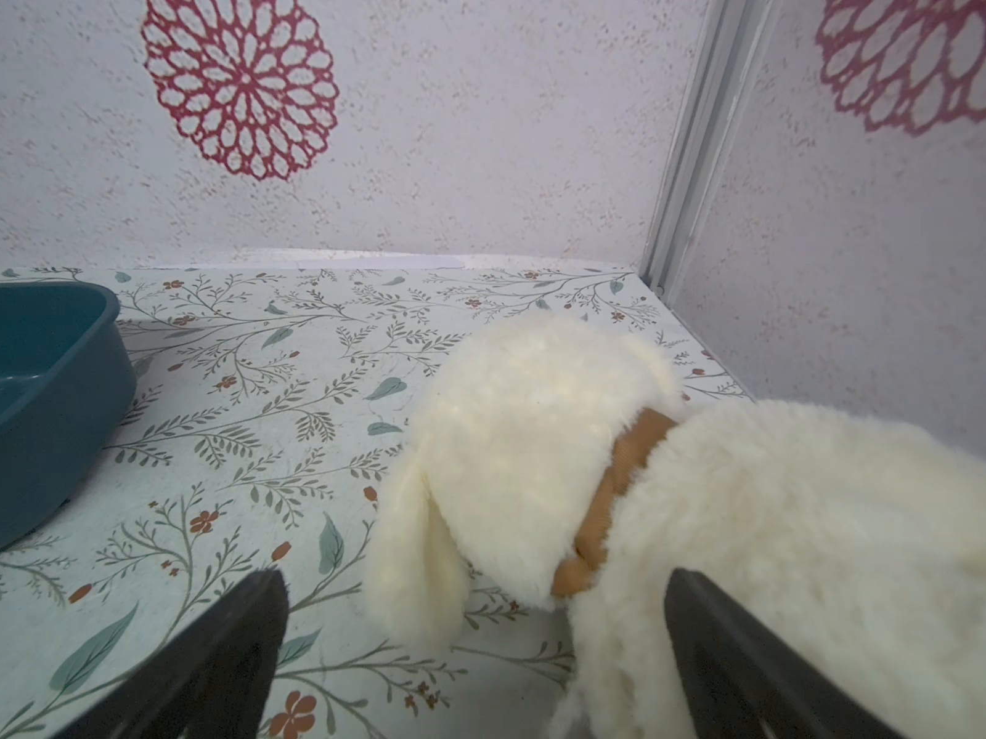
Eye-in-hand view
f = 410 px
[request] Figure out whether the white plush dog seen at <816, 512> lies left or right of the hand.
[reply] right
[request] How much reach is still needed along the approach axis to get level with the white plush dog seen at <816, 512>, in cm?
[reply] 1.9
